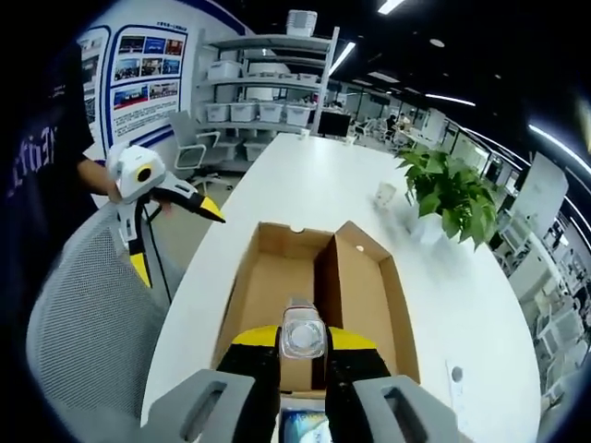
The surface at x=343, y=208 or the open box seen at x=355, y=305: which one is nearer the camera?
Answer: open box seen at x=355, y=305
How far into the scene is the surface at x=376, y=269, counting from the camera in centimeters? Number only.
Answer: 41.4
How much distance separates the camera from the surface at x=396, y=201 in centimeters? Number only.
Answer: 76.5
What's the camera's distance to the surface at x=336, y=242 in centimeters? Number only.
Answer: 36.0
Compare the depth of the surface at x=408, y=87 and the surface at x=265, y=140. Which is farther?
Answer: surface at x=408, y=87
